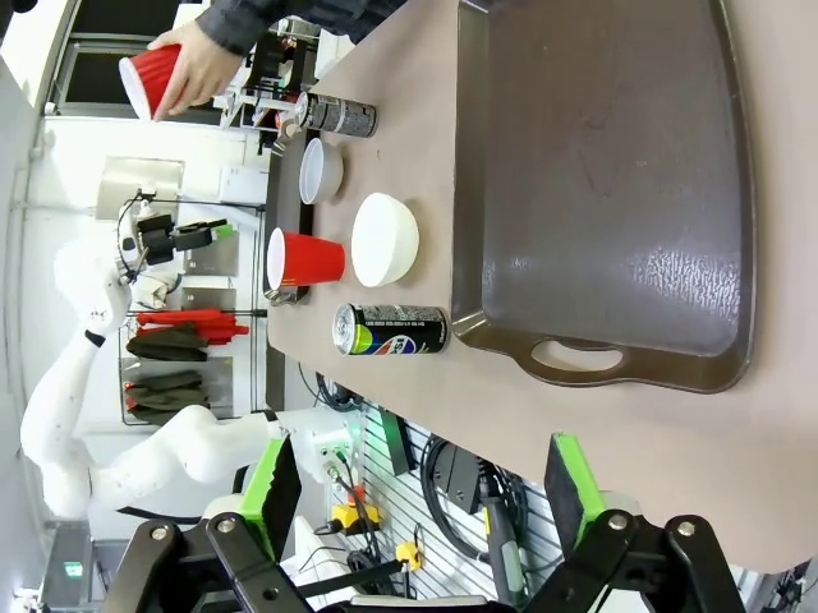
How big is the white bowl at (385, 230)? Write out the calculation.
Real size: about 10.4 cm
Edges: (385, 194), (385, 284)
Size in pixels = 284 - 194 = 90 px
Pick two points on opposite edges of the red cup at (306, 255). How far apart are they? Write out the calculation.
Real size: about 7.9 cm
Edges: (306, 235), (306, 285)
Size in pixels = 285 - 235 = 50 px
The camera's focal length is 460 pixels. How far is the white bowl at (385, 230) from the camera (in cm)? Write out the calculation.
Distance from the camera = focal length * real size / size in pixels = 460 * 10.4 / 90 = 53.2 cm
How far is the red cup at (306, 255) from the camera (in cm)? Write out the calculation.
Distance from the camera = focal length * real size / size in pixels = 460 * 7.9 / 50 = 72.7 cm
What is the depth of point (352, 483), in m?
0.975
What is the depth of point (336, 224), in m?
0.770
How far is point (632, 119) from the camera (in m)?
0.295
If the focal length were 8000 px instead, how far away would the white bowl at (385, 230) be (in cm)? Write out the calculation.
Distance from the camera = focal length * real size / size in pixels = 8000 * 10.4 / 90 = 924.4 cm
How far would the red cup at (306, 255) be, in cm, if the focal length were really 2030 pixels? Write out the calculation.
Distance from the camera = focal length * real size / size in pixels = 2030 * 7.9 / 50 = 320.7 cm
